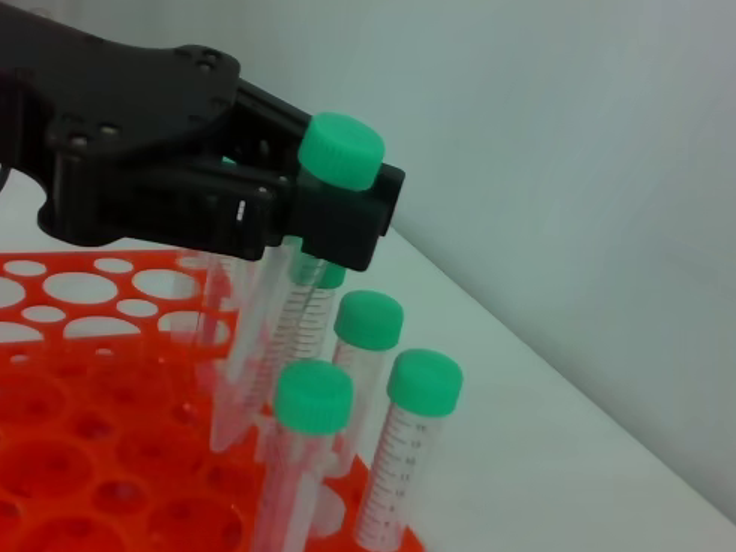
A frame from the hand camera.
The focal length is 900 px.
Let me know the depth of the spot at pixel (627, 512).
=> 41.9 cm
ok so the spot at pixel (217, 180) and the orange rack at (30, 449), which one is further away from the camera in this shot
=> the orange rack at (30, 449)
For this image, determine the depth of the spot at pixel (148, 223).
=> 20.6 cm
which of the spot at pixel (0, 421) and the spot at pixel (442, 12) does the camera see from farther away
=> the spot at pixel (442, 12)
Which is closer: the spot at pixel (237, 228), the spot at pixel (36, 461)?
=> the spot at pixel (237, 228)
